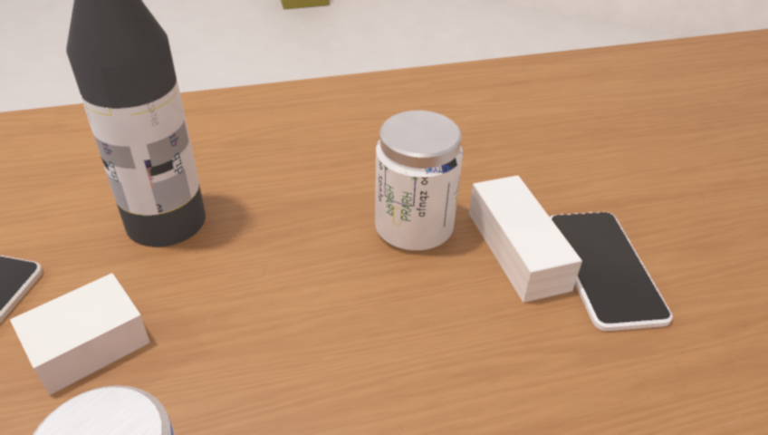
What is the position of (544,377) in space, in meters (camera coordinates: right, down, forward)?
(0.125, 0.125, 0.502)

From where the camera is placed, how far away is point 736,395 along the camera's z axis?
19.42 inches

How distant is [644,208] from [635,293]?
132 millimetres

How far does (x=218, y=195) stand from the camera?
658 mm

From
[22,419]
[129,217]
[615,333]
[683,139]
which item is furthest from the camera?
[683,139]

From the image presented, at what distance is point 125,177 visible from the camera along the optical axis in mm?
545

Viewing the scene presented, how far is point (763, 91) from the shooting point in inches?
33.13

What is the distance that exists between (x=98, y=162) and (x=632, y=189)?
57.2 cm

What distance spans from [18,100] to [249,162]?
5.267 feet

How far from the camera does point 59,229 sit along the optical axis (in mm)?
614

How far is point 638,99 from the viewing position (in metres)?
0.819

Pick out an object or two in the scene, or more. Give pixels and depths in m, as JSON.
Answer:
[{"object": "jar", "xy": [417, 179], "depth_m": 0.541}]

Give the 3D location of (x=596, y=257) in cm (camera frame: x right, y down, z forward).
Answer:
(19.5, 3.7, 59.0)

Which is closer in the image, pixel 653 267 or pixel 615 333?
pixel 615 333

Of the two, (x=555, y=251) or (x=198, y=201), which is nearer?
(x=555, y=251)

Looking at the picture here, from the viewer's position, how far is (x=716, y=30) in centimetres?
233.0

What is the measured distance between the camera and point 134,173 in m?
0.542

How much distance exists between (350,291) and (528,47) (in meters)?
1.926
